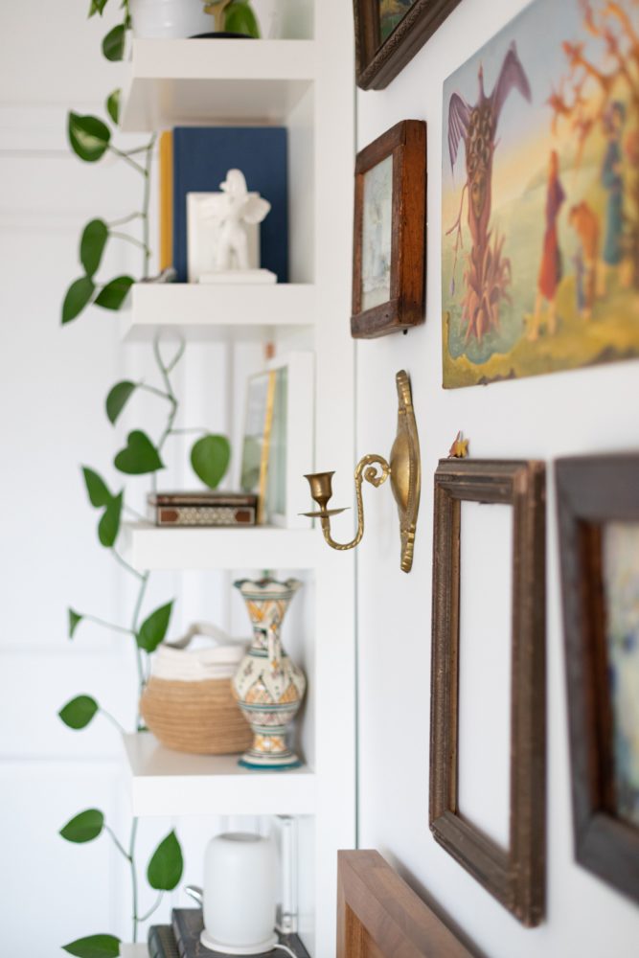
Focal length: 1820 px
How wide do my fingers need to spread to hold the painted ceramic vase?
0.10 m.

the blue hardcover book at <212, 171>, width
0.19 m.

Please estimate the real-world length of the woven jute basket, taking its longest visible dimension.
0.17 m.

How far does the painted ceramic vase extend at its longest?
0.26 m.

